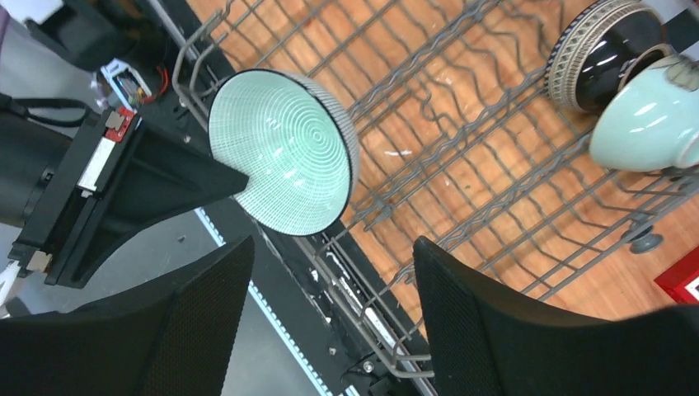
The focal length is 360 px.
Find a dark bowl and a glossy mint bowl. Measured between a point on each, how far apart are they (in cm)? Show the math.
Dark bowl: at (612, 41), depth ~ 31.7 cm
Glossy mint bowl: at (283, 135), depth ~ 25.4 cm
Difference in the image plane ~ 30.2 cm
Depth difference = 31.7 - 25.4 = 6.3 cm
Straight-line distance = sqrt(difference in the image plane**2 + depth difference**2) = sqrt(30.2**2 + 6.3**2) = 30.9 cm
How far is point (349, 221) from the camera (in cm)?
46.5
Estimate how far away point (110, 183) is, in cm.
19.6
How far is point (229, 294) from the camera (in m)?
0.120
